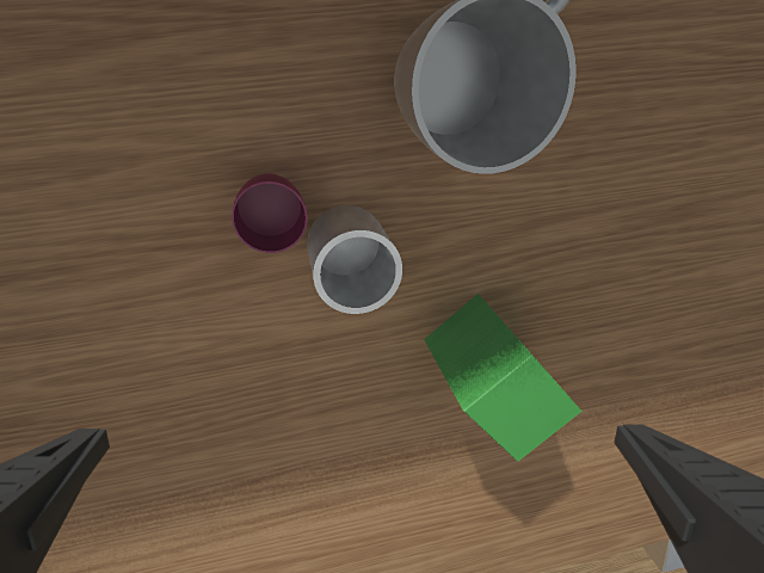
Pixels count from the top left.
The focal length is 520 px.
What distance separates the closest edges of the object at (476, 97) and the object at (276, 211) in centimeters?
8 cm
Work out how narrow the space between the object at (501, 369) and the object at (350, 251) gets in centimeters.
8 cm
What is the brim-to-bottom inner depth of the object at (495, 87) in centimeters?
8 cm
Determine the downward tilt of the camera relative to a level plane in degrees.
63 degrees
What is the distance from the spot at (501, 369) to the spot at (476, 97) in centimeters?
19 cm
